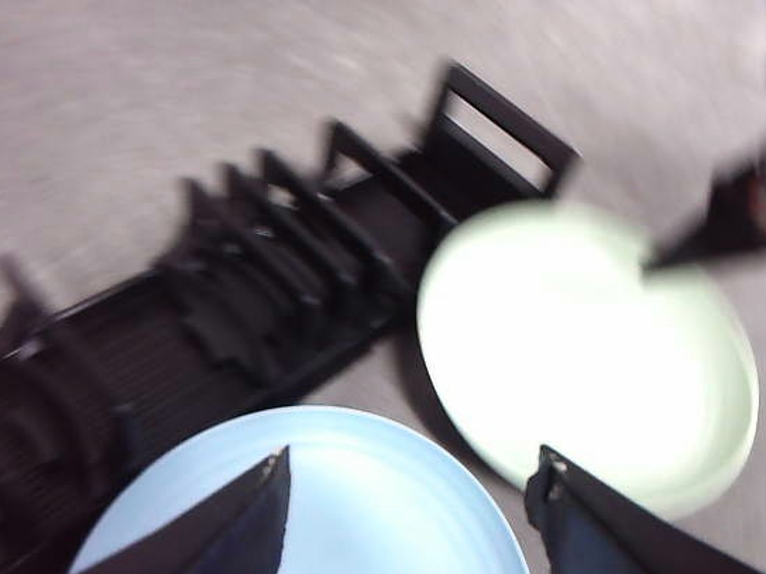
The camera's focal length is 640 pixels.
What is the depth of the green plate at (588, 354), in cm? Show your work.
Physical size: about 21.0 cm
Opposite edges: (417, 319), (758, 389)
Size in the image = sqrt((758 - 417)^2 + (389 - 319)^2) = 348 px
Depth = focal length * physical size / size in the image = 640 * 21.0 / 348 = 38.6 cm
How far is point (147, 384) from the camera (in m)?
0.344
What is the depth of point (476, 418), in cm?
36.8
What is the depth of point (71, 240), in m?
0.401
